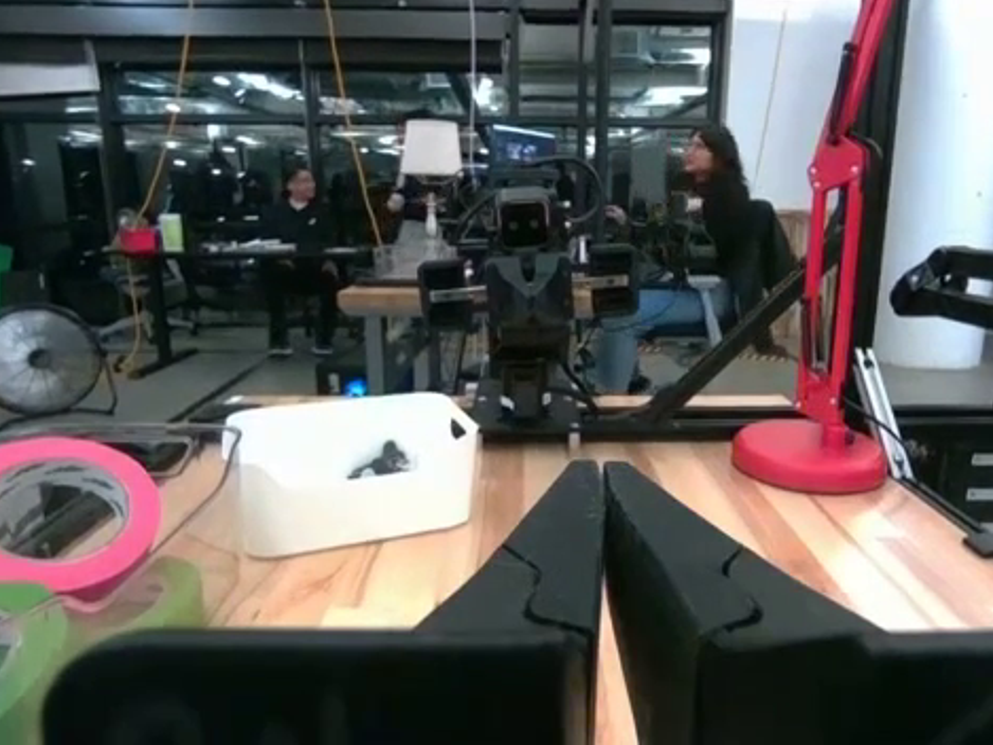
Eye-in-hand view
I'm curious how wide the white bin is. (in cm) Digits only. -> 17.7
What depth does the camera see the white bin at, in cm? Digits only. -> 51.4
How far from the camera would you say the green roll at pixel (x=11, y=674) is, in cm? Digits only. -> 32.4
